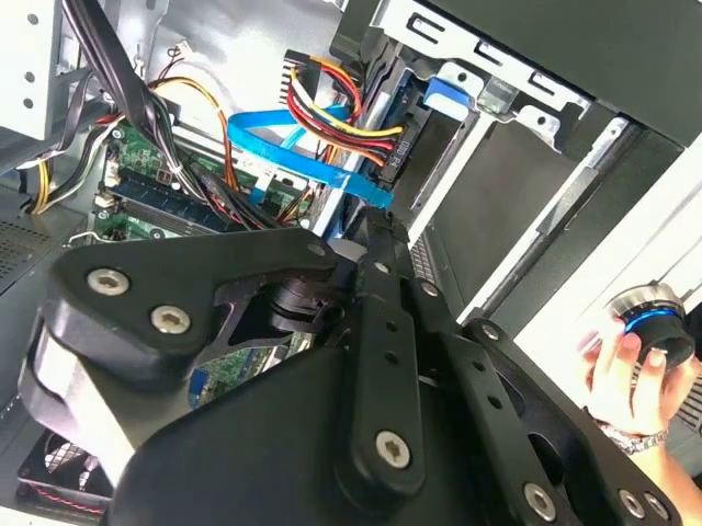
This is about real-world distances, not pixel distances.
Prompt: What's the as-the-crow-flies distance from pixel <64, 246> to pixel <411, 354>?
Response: approx. 0.336 m

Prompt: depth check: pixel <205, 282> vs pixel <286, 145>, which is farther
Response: pixel <286, 145>

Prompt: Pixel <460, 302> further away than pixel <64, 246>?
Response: no

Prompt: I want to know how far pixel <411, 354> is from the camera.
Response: approx. 0.085 m

